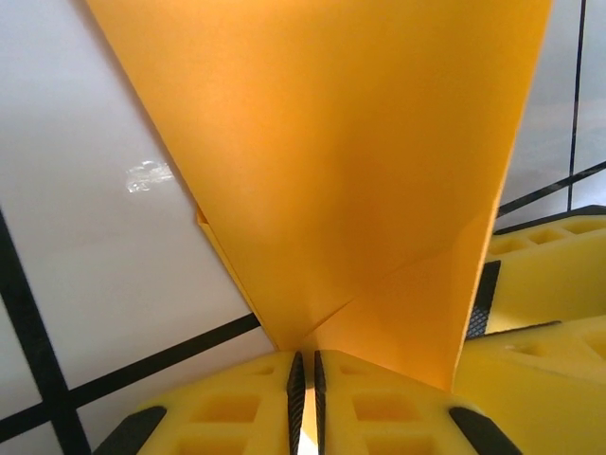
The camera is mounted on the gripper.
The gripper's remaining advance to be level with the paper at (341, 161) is 0.7 inches.
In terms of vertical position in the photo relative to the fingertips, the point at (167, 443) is further down.
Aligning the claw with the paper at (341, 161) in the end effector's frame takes 0.3 inches right and 1.9 inches up.
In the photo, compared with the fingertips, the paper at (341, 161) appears higher.
